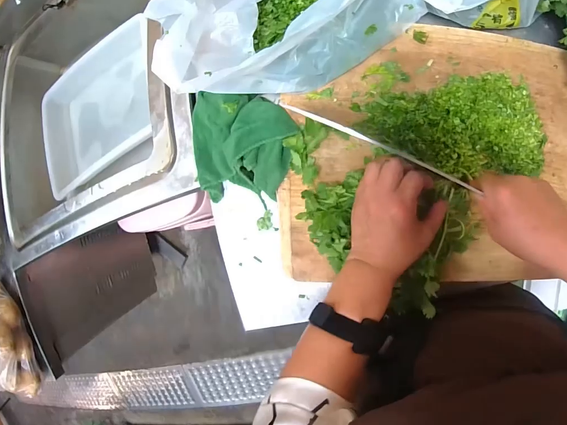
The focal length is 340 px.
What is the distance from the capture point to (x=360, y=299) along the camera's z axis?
1.031 ft

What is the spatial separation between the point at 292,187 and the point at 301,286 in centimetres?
14.1

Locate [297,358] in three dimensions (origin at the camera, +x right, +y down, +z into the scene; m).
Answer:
(0.007, 0.138, 0.312)

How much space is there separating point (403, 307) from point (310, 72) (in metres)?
0.296

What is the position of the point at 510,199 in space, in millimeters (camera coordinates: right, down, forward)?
(192, -15, 249)

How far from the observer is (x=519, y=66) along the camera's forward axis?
0.343m

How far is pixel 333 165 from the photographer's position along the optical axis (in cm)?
41.6

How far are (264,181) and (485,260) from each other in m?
0.304

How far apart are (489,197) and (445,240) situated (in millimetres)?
112

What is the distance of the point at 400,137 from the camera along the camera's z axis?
0.380 m

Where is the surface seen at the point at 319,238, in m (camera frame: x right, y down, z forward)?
(0.042, 0.030, 0.402)

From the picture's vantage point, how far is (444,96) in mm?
365

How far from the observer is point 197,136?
0.459 meters

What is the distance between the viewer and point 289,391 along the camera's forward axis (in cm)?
28.2

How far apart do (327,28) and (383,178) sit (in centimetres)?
19.1

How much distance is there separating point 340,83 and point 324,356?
0.312 meters

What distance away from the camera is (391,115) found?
1.255ft

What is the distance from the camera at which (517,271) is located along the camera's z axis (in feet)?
1.190
